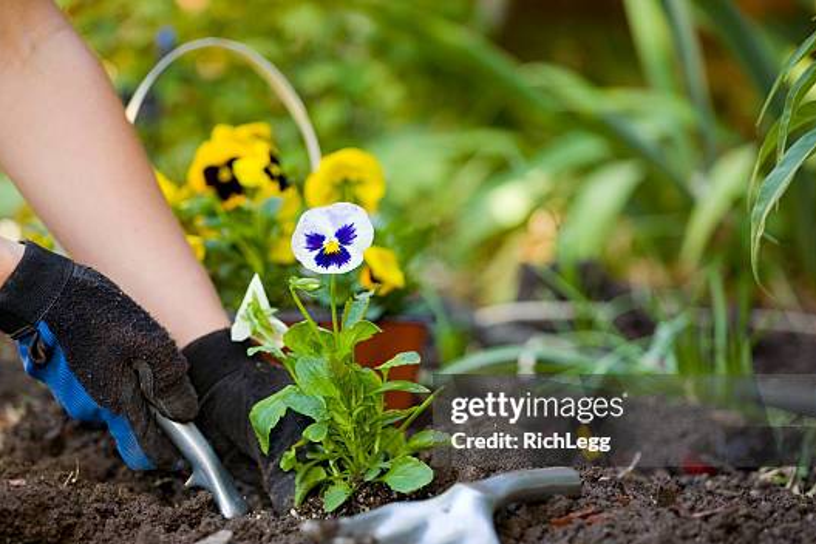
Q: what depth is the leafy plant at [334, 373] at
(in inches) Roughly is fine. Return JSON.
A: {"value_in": 45}
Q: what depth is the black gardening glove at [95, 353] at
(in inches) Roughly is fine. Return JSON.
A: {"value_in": 47}
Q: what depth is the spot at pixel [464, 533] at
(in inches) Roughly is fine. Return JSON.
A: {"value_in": 42}
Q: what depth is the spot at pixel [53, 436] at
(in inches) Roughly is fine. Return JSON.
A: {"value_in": 55}
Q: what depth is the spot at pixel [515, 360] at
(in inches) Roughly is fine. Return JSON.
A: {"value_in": 64}
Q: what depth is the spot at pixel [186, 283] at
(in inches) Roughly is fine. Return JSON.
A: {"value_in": 51}
